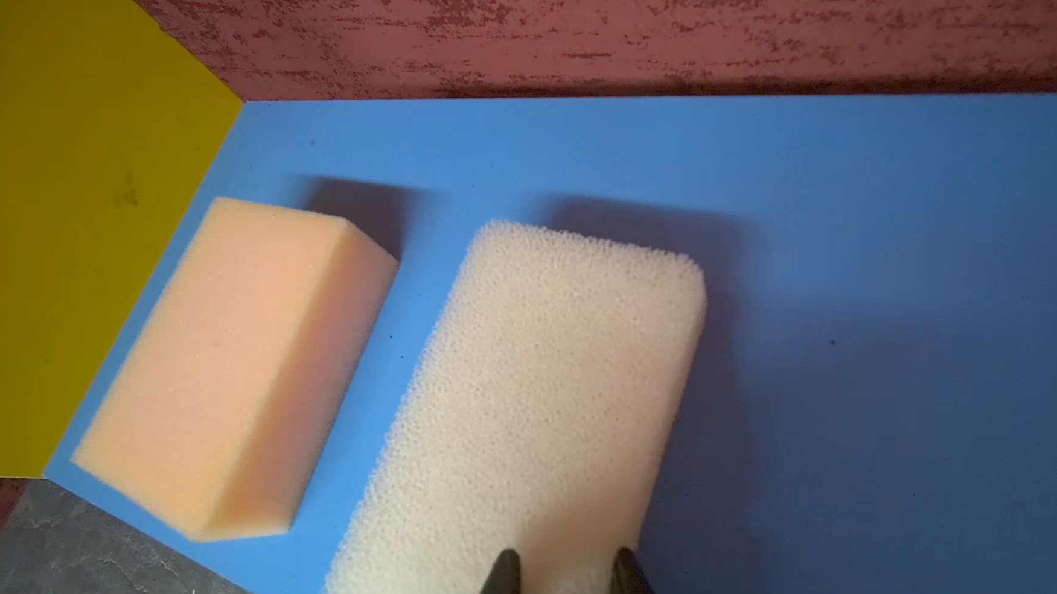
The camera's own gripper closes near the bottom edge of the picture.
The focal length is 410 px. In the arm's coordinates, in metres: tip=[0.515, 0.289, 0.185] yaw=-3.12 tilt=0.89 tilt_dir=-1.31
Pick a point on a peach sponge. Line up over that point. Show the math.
Peach sponge: at (238, 368)
Going straight down, the gripper lands at: (553, 575)
Gap right in the image ≈ -0.102 m
Gap up in the image ≈ 0.054 m
Image right, in the arm's axes = (cos(yaw), sin(yaw)) = (cos(-3.12), sin(-3.12)) = (-1.000, -0.022)
Image up, in the arm's axes = (-sin(yaw), cos(yaw)) = (0.022, -1.000)
Move = gap right × image right + gap up × image up = -0.102 × (-1.000, -0.022) + 0.054 × (0.022, -1.000) = (0.103, -0.052) m
Target = tip + move = (0.515, 0.289) + (0.103, -0.052) = (0.618, 0.237) m
Length of the move = √(0.103² + (-0.052)²) = 0.115 m
Lined up to begin with (within 0.02 m)? 0.115 ≥ 0.02, so no
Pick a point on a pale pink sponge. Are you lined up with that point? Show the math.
Pale pink sponge: at (539, 398)
Going straight down, the gripper lands at: (553, 575)
Gap right in the image ≈ -0.002 m
Gap up in the image ≈ 0.038 m
Image right, in the arm's axes = (cos(yaw), sin(yaw)) = (cos(-3.12), sin(-3.12)) = (-1.000, -0.022)
Image up, in the arm's axes = (-sin(yaw), cos(yaw)) = (0.022, -1.000)
Move = gap right × image right + gap up × image up = -0.002 × (-1.000, -0.022) + 0.038 × (0.022, -1.000) = (0.003, -0.038) m
Target = tip + move = (0.515, 0.289) + (0.003, -0.038) = (0.518, 0.251) m
Length of the move = √(0.003² + (-0.038)²) = 0.038 m
Lined up (within 0.02 m)? 0.038 ≥ 0.02, so no
